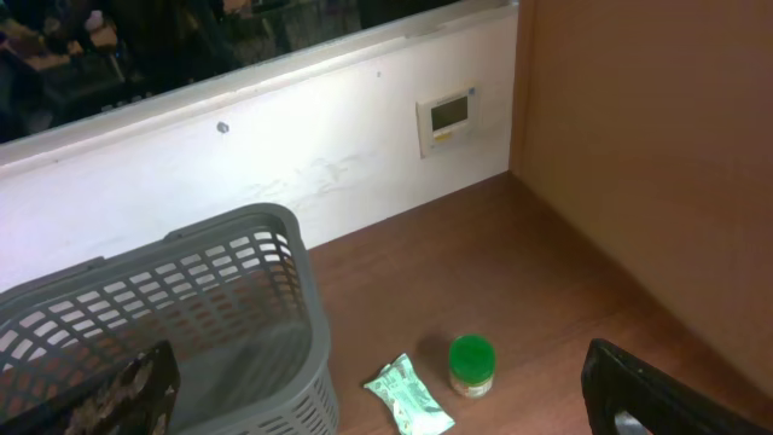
Query: How long is the green-lidded jar in reality?
A: 54 mm
B: 90 mm
Result: B
Query: Does the green-lidded jar measure wider than 30 mm across?
A: Yes
B: No
Result: A
Query: Where along the depth axis is the pale green pouch, counting from the camera?
A: 297 mm
B: 1218 mm
C: 602 mm
D: 2466 mm
Result: C
